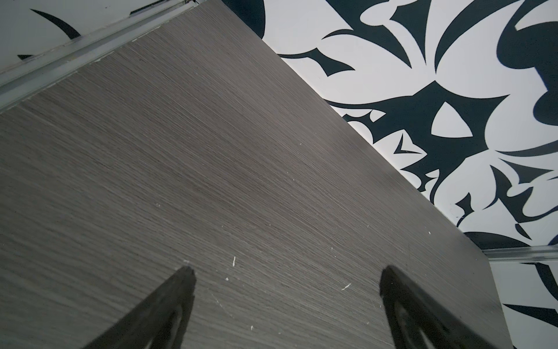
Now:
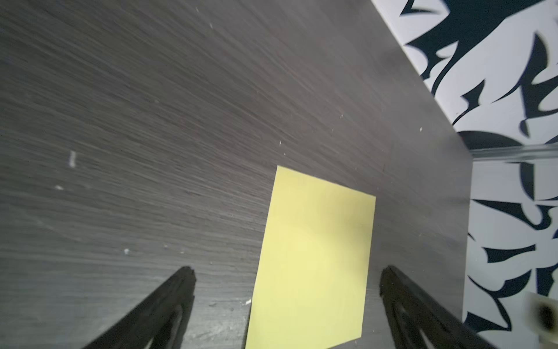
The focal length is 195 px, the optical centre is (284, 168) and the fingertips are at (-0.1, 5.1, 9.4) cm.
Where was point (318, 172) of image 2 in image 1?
[358, 271]
